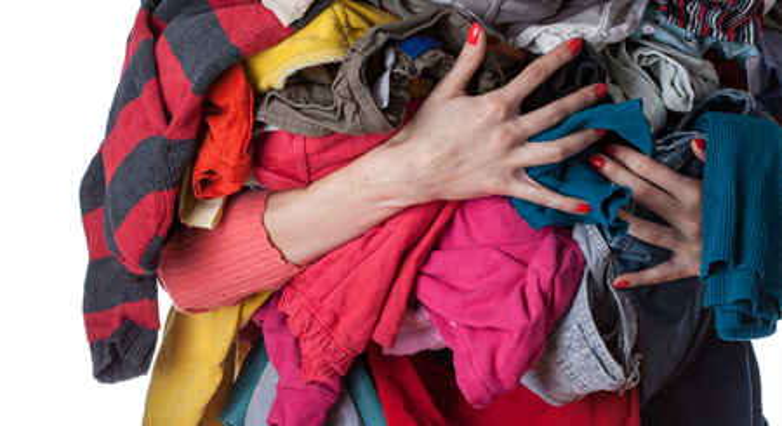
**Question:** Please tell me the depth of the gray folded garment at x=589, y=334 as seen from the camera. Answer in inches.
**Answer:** 27.9 inches

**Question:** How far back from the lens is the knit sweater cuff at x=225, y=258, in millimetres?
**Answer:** 787 millimetres

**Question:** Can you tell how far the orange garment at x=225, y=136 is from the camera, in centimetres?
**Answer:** 70.6 centimetres

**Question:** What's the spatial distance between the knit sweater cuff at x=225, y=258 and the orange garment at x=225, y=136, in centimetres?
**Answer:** 13.1 centimetres

